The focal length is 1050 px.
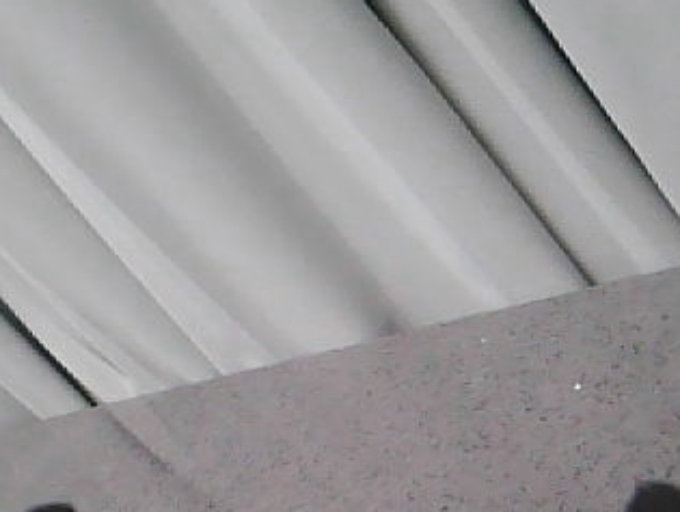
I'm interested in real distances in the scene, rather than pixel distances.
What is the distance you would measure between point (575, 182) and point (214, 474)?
35.3 cm

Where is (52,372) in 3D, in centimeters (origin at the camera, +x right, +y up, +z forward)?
(-30.2, -12.3, 111.5)

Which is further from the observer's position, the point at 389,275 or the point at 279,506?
the point at 389,275

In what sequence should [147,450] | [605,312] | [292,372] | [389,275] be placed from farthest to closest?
[147,450] → [292,372] → [389,275] → [605,312]

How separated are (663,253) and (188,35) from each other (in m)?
0.329

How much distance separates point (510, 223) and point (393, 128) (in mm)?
91

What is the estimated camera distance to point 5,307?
43.36 inches

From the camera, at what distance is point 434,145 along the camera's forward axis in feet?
2.035

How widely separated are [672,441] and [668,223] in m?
0.147

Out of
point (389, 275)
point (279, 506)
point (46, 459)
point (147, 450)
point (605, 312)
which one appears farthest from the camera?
point (46, 459)

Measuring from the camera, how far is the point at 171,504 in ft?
2.565

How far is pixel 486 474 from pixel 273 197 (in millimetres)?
280

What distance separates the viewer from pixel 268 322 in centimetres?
82.3

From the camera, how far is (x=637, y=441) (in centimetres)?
49.2

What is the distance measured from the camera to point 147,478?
0.849m

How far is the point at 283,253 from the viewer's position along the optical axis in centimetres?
76.9

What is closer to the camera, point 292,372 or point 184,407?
point 292,372

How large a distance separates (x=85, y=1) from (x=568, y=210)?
0.335 m

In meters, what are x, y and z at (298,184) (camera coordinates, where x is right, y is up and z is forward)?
(-0.029, 0.050, 0.744)

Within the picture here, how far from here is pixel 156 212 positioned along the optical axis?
782mm

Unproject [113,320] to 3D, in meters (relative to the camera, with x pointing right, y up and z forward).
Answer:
(-0.201, -0.057, 0.936)

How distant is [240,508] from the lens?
70.4 centimetres

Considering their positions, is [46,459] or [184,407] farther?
[46,459]
